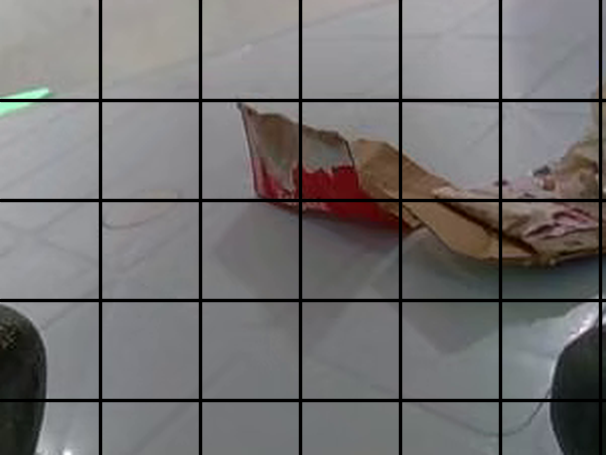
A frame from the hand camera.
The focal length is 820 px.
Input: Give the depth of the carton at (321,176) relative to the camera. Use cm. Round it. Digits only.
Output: 38
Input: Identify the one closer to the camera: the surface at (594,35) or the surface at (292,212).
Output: surface at (292,212)
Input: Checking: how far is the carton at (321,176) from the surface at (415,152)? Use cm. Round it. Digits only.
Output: 9
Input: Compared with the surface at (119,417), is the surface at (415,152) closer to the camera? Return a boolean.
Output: False
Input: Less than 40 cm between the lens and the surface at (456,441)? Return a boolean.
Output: True
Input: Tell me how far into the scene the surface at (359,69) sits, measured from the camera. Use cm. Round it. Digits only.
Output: 62
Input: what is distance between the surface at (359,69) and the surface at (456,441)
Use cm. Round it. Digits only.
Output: 42
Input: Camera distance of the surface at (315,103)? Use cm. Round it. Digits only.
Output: 57
